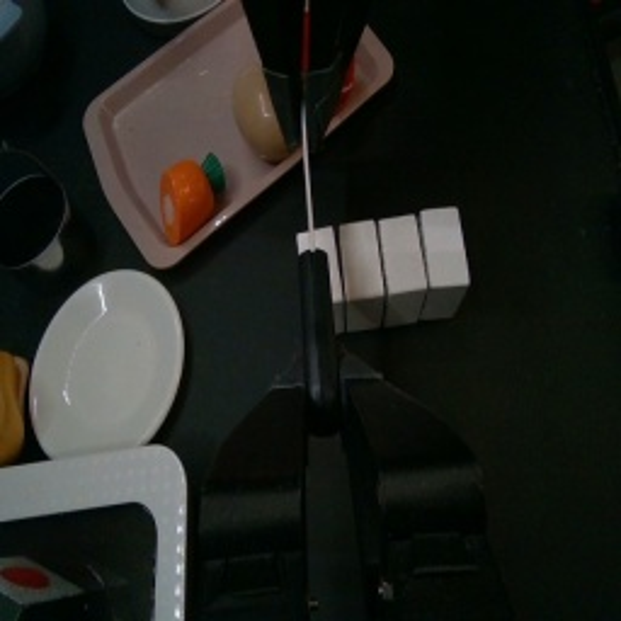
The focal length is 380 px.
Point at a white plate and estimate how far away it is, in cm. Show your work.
Position in the image: (107, 369)
Opposite edges: (32, 371), (183, 350)
Apparent span = √((183 − 32)² + (371 − 350)²) = 152 px
Real span ≈ 10.6 cm
Depth = focal length × real span ÷ apparent span = 380 × 10.6 ÷ 152 = 26.5 cm
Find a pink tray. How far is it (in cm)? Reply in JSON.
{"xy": [175, 105], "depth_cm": 33.1}
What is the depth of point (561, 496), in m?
0.220
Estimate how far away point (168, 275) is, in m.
0.281
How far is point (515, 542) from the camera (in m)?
0.216
